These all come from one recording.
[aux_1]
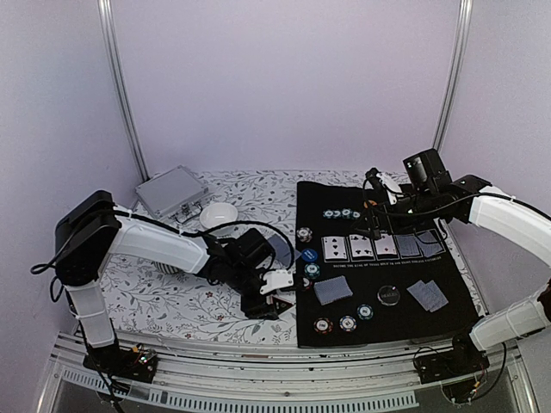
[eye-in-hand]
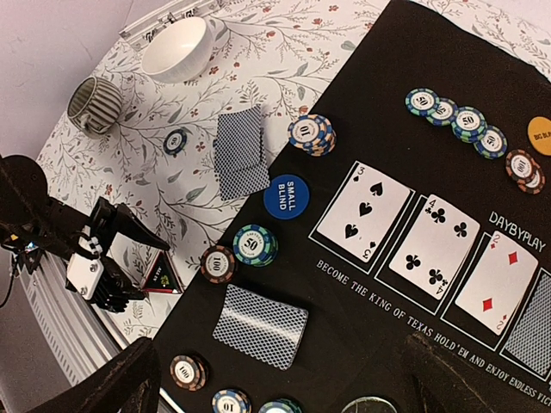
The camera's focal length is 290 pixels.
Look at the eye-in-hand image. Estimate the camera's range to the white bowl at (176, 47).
Around 41.1 centimeters.
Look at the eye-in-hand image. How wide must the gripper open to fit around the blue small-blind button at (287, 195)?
My estimate is 4.9 centimeters.
